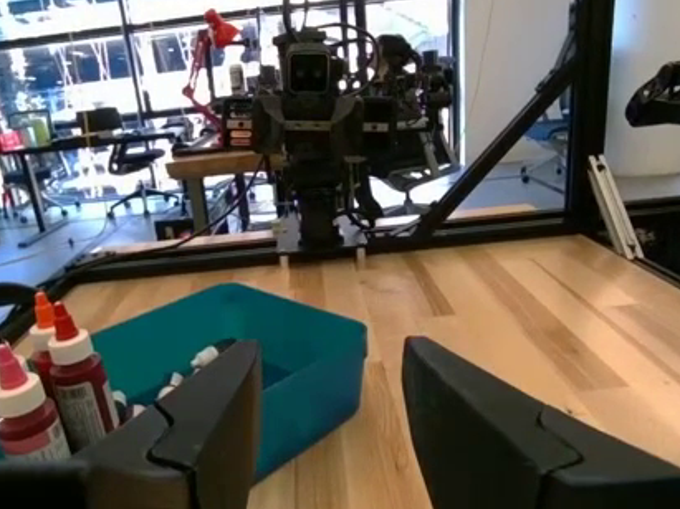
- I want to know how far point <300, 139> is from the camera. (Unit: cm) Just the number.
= 59.5
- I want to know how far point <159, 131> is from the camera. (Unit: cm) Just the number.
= 393.0
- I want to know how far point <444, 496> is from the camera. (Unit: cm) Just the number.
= 8.6
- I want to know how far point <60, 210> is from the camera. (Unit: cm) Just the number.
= 427.5
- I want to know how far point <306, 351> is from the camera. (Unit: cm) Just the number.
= 45.1
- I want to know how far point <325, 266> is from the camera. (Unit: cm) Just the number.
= 73.0
